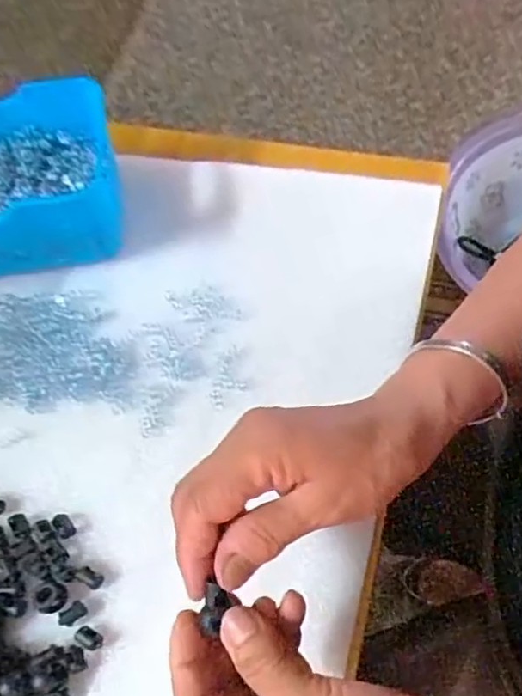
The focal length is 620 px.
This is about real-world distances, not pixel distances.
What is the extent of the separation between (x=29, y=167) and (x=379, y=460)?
0.34 meters

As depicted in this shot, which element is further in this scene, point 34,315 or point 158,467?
point 34,315

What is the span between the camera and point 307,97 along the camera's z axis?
4.181 ft

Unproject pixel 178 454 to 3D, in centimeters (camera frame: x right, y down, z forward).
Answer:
(-5.0, 7.0, 40.0)

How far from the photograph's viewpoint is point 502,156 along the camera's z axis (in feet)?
2.57

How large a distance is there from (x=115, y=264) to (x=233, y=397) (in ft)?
0.45

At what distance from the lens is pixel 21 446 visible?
16.50 inches

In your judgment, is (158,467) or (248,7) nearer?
(158,467)

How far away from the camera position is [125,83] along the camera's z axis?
1401 millimetres

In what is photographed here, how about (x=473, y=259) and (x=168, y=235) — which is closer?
(x=168, y=235)

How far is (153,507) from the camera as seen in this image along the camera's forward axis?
1.256ft

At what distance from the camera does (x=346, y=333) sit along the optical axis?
43.0cm

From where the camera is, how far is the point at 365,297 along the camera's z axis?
44.2 cm

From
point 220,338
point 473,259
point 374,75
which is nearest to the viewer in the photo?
point 220,338

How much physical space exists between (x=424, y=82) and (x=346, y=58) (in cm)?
14.7

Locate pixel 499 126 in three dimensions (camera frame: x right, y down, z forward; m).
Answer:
(0.283, -0.252, 0.770)

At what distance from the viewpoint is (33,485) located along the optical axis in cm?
40.1

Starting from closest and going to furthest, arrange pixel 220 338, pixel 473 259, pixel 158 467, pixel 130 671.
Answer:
pixel 130 671 → pixel 158 467 → pixel 220 338 → pixel 473 259

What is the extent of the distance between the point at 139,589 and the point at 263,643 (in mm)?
133

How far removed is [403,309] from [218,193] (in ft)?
0.54

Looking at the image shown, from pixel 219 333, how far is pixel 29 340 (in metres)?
0.12

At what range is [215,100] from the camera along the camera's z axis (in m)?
1.27

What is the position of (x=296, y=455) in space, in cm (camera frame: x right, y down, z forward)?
(1.5, 4.7, 26.6)
